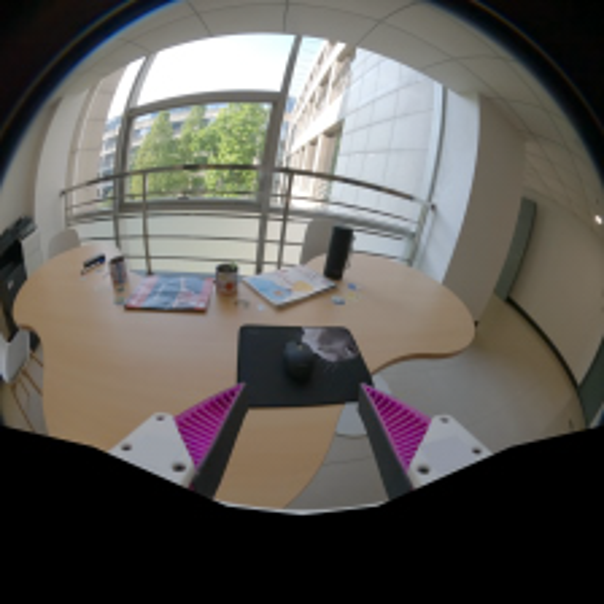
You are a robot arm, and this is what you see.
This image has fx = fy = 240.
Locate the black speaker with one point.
(341, 249)
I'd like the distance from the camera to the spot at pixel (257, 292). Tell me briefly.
Its depth is about 75.1 centimeters.
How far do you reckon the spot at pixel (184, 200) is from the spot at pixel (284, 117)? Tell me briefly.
About 111.7 centimeters, straight-line.
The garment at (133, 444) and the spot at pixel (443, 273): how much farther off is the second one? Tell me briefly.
This photo doesn't show any garment.
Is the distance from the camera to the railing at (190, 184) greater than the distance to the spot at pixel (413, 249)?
No
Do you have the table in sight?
Yes
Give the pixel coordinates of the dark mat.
(284, 362)
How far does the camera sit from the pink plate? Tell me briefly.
This image doesn't seem to have a pink plate in it.
